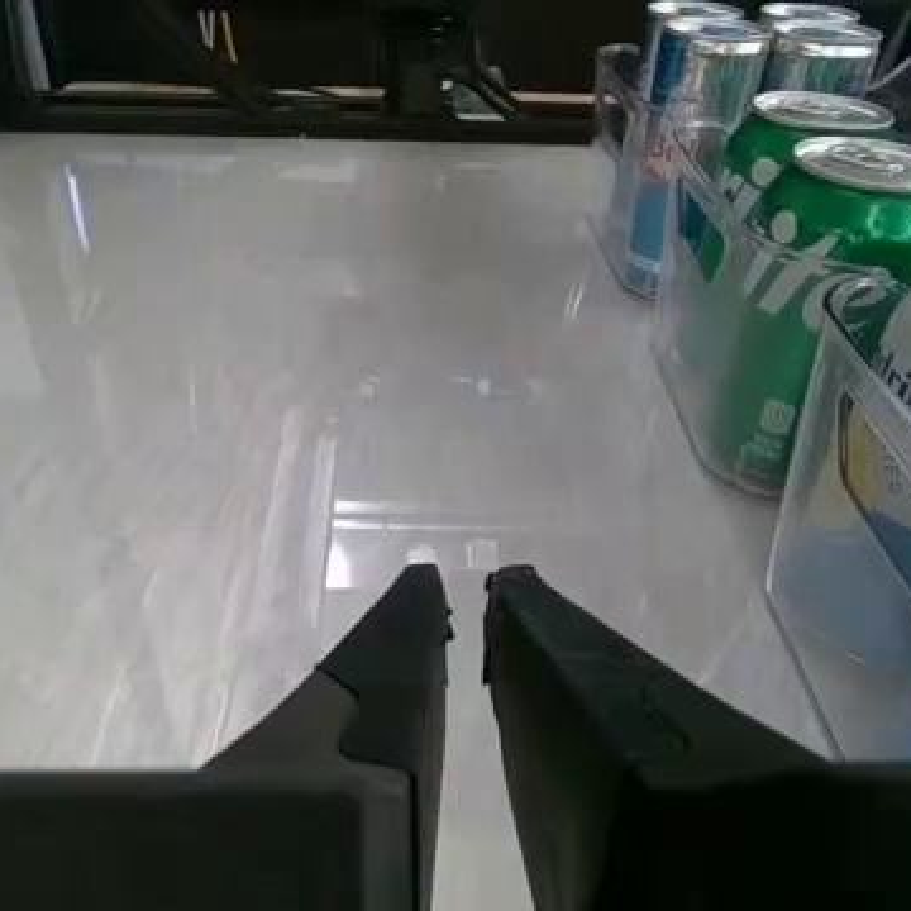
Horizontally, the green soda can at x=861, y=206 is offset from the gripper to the right.
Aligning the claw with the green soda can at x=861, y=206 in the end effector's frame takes 14.6 cm right and 3.9 cm up.
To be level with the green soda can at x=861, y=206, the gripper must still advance 18.8 cm.
